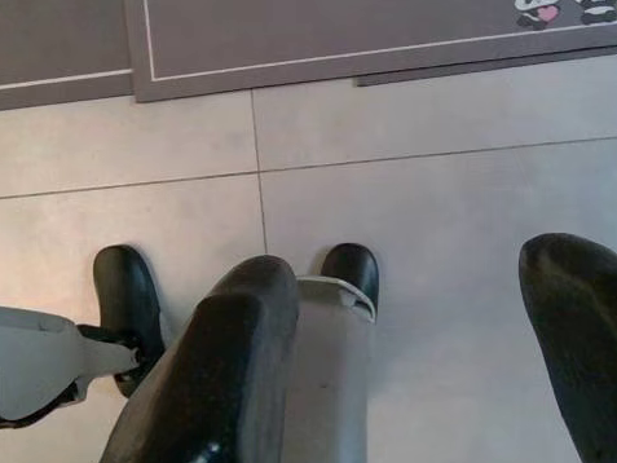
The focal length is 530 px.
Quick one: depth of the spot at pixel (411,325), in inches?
23.7 in.
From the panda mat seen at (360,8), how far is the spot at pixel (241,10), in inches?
5.5 in.
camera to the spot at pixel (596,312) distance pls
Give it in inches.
2.7 in.
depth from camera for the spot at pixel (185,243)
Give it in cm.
65.0 cm.
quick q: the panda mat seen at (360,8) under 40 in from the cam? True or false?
True.
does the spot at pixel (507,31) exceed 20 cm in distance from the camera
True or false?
True.
